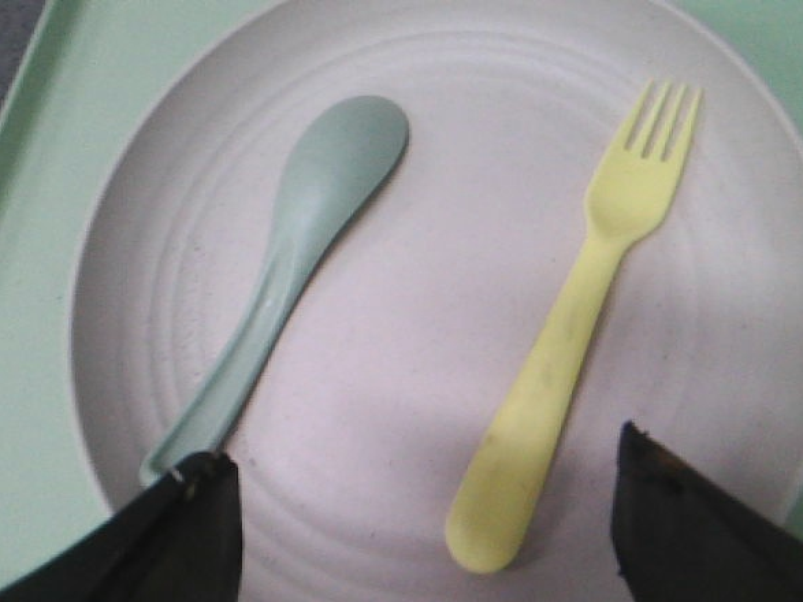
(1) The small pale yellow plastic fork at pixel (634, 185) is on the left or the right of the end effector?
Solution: right
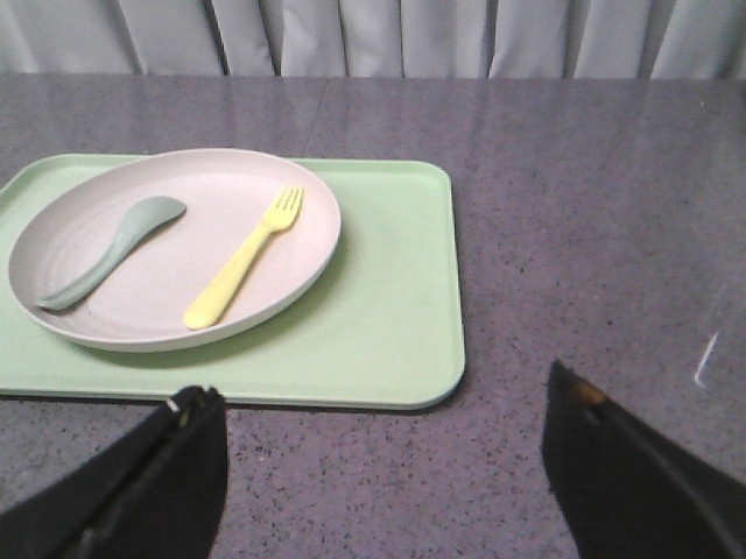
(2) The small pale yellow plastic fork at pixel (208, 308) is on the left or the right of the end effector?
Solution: left
